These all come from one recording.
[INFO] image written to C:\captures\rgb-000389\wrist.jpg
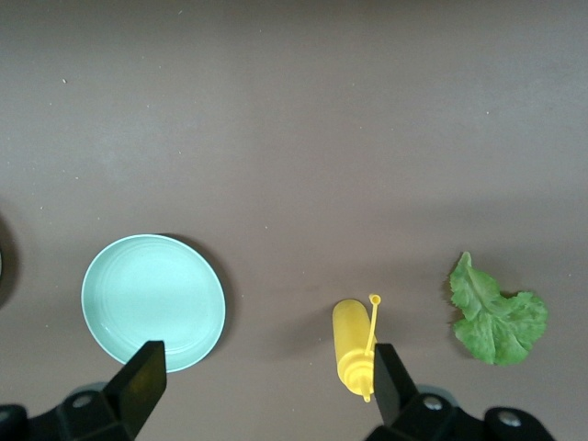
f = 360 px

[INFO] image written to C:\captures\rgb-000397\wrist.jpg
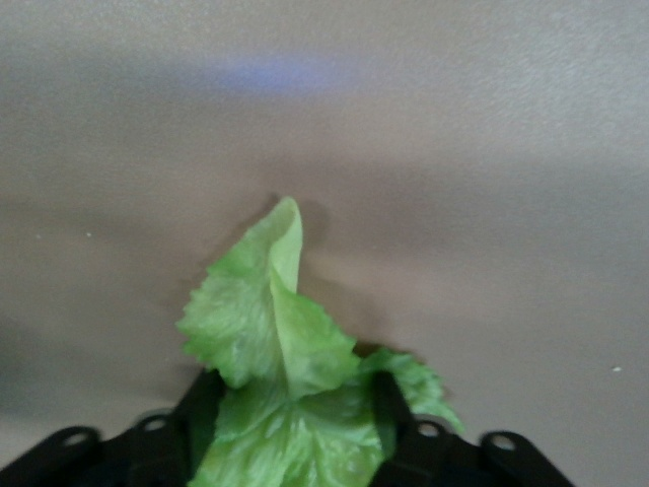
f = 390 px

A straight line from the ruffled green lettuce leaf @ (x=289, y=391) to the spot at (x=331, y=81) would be 100 mm long.
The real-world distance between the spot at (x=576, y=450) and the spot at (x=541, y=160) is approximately 128 mm.
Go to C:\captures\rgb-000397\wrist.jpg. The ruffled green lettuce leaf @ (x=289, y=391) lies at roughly 134 mm from the camera.
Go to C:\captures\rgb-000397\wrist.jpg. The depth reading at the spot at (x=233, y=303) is 127 mm.
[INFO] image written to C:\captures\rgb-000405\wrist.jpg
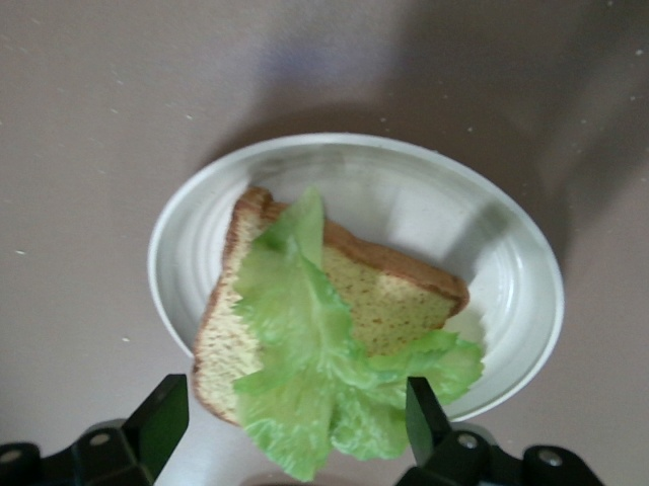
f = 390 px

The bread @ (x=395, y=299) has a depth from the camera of 184 mm.
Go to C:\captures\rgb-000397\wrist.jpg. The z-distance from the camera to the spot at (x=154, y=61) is 110 mm.
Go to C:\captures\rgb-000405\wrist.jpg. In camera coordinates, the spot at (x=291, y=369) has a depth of 186 mm.
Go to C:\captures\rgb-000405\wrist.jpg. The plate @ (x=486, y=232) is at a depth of 171 mm.
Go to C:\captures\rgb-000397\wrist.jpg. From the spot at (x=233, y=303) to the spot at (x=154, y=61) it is 75 mm.
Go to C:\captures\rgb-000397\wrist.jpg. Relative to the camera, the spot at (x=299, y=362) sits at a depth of 129 mm.
